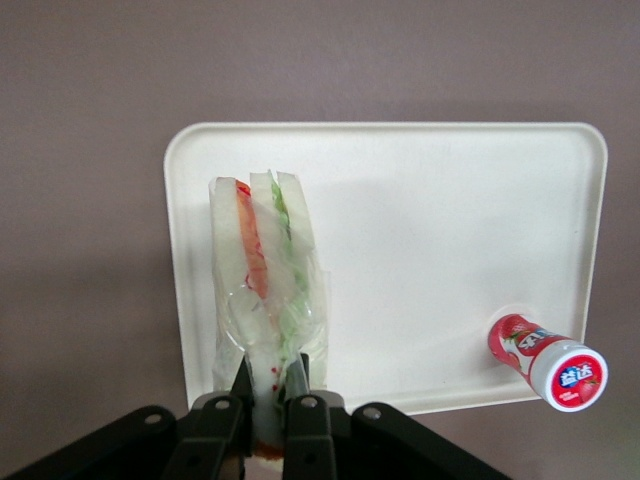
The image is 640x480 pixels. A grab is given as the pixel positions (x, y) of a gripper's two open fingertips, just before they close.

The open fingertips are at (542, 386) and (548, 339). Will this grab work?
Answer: No

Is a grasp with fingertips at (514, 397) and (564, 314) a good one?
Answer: Yes

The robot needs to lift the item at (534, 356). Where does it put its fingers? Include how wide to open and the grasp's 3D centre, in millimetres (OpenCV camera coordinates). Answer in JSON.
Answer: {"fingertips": [[522, 398], [577, 327]], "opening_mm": 77, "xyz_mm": [196, 101, 331]}

